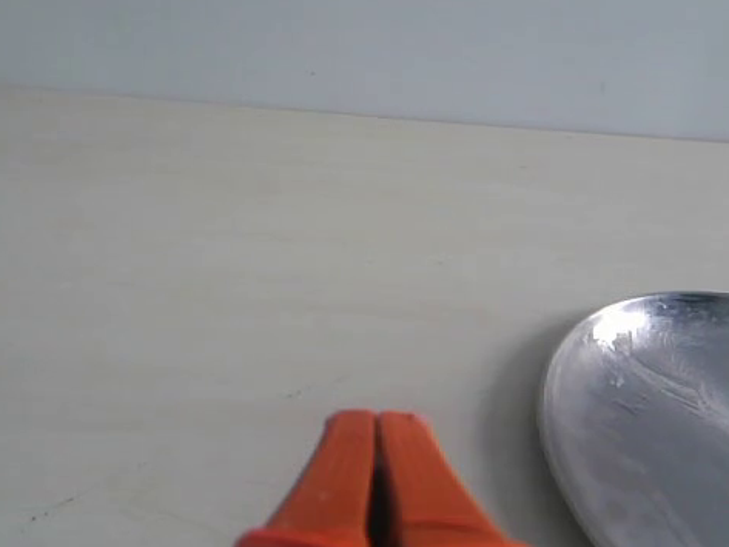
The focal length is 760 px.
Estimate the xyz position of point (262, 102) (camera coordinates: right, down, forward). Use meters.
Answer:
(-0.085, -0.144, 0.639)

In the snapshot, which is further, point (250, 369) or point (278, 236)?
point (278, 236)

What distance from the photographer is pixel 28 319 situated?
0.391 meters

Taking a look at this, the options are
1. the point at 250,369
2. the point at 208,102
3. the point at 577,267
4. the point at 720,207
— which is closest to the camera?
the point at 250,369

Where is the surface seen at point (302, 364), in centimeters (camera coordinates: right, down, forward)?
(-3.1, 4.5, 37.9)

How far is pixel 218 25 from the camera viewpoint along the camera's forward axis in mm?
596

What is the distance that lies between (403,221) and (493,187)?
0.093 metres

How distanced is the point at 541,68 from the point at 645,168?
0.117 m

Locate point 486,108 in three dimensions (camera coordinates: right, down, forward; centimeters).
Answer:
(10.4, -14.1, 64.5)

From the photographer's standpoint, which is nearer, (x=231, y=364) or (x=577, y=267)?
(x=231, y=364)

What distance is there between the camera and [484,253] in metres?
0.481

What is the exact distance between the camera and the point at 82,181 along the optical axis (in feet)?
1.689

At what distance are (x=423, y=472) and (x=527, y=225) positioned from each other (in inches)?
17.20

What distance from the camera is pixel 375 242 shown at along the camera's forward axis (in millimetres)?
481

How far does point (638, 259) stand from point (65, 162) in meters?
0.393

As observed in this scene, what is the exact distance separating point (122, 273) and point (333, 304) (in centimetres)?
12.0

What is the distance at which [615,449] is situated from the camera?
339 mm

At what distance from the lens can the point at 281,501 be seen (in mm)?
309

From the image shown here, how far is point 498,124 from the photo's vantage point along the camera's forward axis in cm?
65.2

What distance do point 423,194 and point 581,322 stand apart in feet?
0.578

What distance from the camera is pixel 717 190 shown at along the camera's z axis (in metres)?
0.584

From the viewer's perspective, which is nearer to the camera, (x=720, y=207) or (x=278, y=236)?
(x=278, y=236)

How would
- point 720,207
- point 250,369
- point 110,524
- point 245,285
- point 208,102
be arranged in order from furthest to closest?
point 208,102, point 720,207, point 245,285, point 250,369, point 110,524
